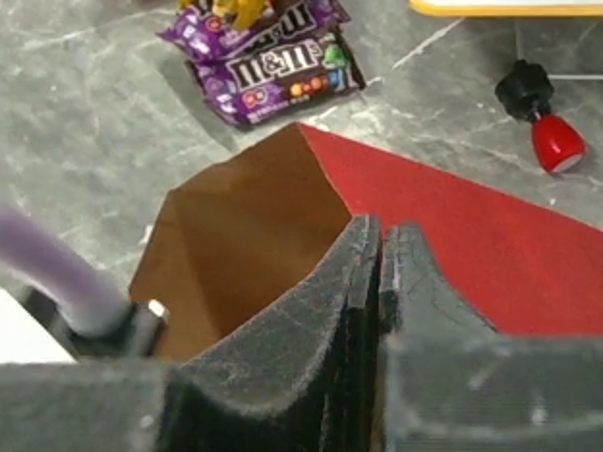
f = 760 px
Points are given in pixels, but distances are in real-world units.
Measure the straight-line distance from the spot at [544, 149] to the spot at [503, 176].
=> 0.037 m
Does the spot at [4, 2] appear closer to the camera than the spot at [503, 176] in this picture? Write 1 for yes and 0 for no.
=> 0
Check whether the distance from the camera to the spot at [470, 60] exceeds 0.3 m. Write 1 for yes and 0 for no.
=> 1
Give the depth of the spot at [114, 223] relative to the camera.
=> 0.558 m
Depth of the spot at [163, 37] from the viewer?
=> 0.572 m
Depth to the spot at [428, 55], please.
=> 0.586 m
